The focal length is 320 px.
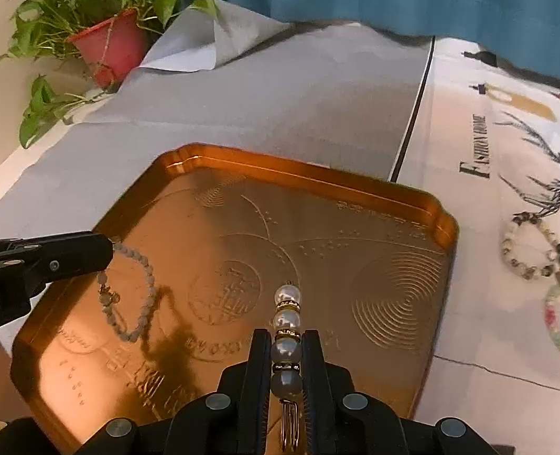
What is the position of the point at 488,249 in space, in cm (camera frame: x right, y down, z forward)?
(14.3, 1.2, 18.8)

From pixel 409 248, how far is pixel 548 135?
0.911ft

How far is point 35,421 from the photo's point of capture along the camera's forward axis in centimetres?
13.1

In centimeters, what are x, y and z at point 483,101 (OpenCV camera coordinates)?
(25.5, -16.5, 32.9)

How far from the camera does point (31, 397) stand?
0.151m

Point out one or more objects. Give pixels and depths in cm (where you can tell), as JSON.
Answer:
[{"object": "grey bead bracelet", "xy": [130, 296]}, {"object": "copper tray", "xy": [418, 208], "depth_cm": 21.2}, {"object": "white runner", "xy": [517, 191], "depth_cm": 22.1}, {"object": "potted plant", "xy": [108, 35], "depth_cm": 42.4}, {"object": "pearl bracelet", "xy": [287, 317]}]

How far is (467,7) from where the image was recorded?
392mm

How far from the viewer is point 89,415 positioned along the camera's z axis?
148 millimetres

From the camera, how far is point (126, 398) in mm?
155

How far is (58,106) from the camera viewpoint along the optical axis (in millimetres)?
513

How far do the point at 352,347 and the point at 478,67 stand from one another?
20.00 inches

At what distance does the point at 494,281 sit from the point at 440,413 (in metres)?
0.093

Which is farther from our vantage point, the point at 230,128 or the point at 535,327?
the point at 230,128

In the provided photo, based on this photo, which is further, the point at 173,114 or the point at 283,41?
the point at 283,41

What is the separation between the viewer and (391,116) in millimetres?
312

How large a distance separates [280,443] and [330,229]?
0.139 m

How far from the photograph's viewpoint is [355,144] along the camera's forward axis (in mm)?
283
